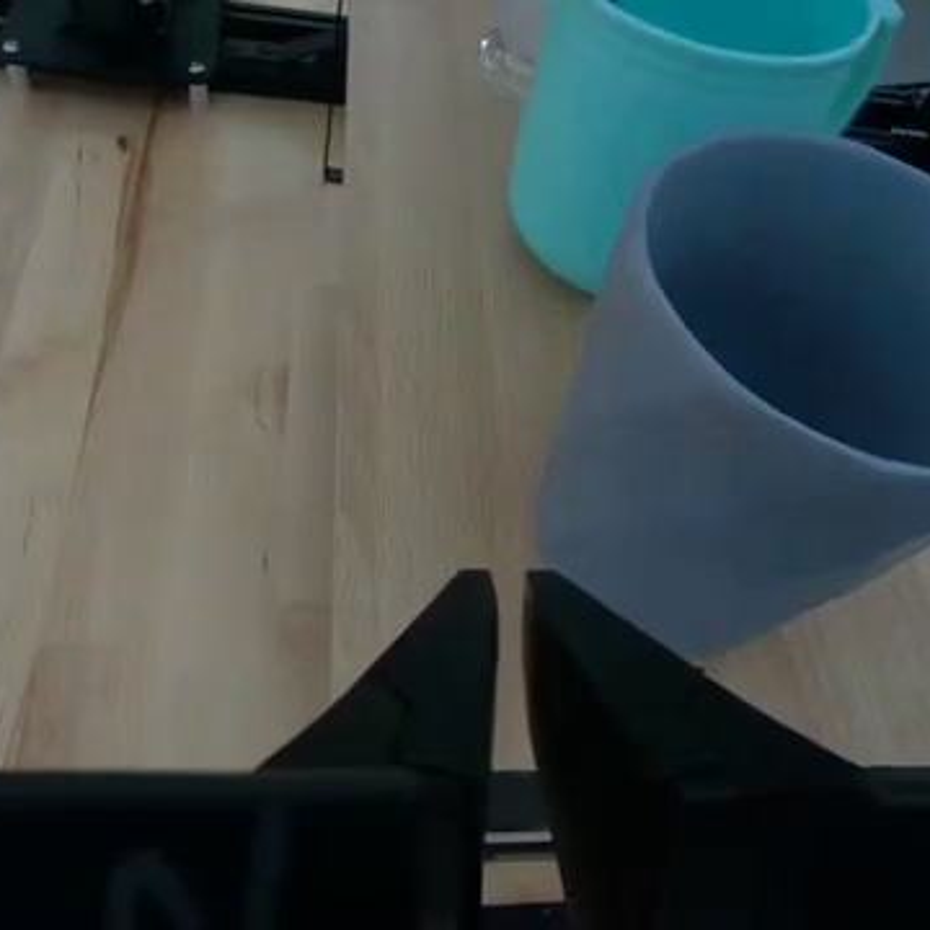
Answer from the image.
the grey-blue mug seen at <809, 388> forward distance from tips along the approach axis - 4 in.
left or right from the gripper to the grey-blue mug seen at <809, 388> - Right.
